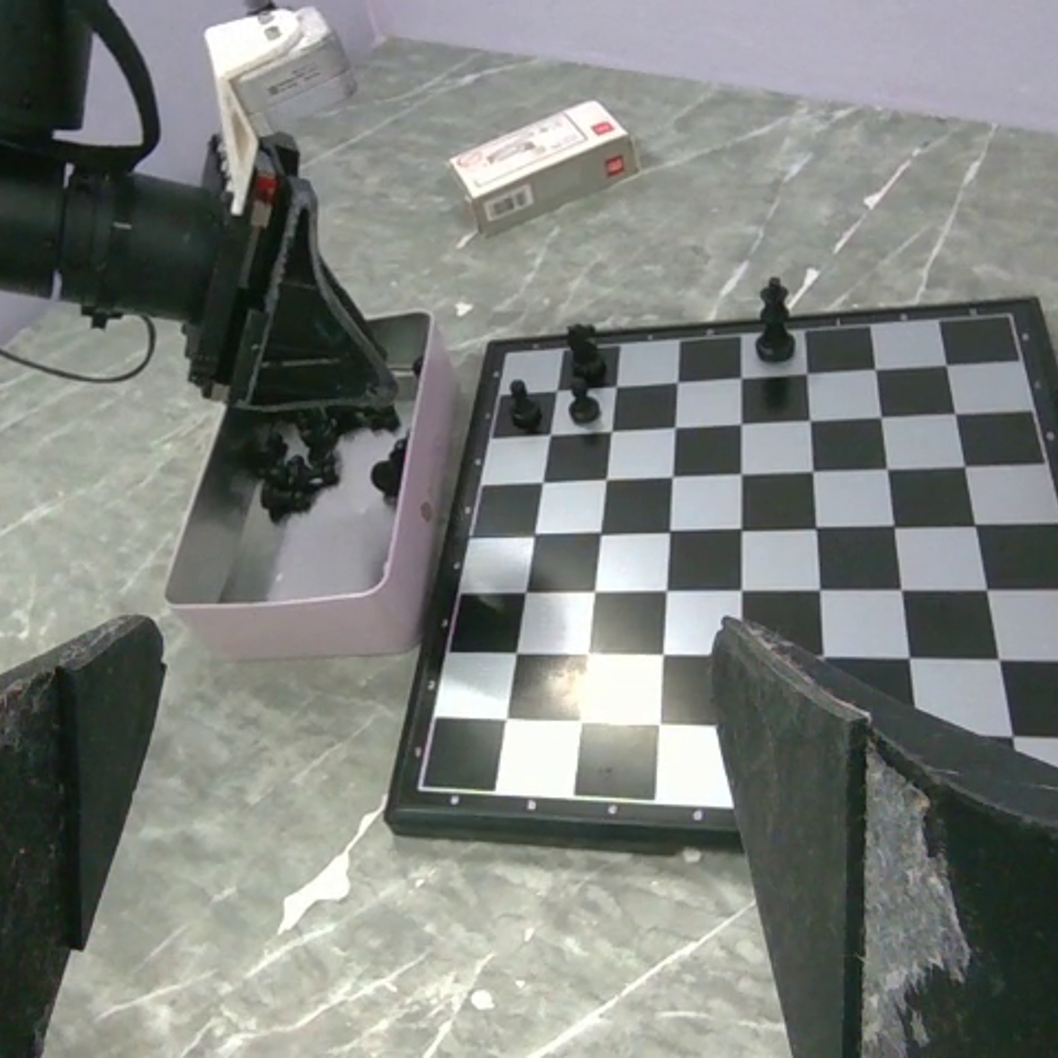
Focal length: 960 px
Depth comparison of the white box located at (565, 155) and the black pawn located at (525, 413): the farther is the white box.
From the white box located at (565, 155) to the board located at (838, 497) it is 0.314 m.
The breadth of the white box located at (565, 155) is about 0.057 m.
The maximum extent of the white box located at (565, 155) is roughly 0.113 m.
